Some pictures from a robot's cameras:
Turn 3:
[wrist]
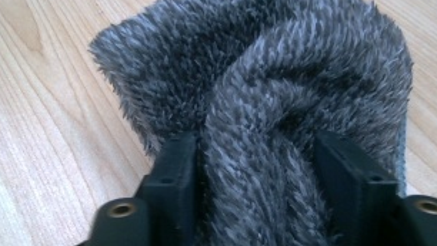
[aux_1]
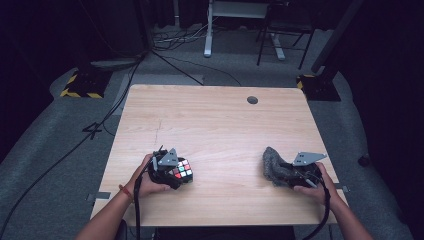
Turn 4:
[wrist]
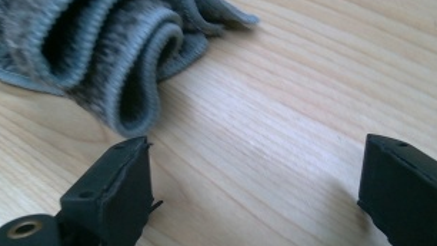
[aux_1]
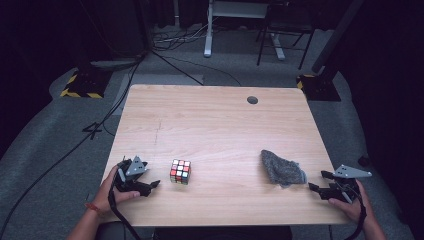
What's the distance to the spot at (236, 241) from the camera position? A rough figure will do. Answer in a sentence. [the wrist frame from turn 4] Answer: From where the picture was taken, the spot at (236, 241) is about 10 cm away.
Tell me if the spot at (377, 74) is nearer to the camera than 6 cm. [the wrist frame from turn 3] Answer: no
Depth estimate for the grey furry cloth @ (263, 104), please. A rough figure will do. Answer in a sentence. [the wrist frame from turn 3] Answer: From where the picture was taken, the grey furry cloth @ (263, 104) is about 9 cm away.
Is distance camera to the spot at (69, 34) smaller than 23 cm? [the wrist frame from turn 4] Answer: yes
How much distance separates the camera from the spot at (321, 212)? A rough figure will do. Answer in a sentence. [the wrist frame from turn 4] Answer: The camera depth at the spot at (321, 212) is 10 cm.
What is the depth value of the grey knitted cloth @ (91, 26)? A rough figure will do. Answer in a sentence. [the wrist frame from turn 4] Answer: The grey knitted cloth @ (91, 26) is at a depth of 9 cm.
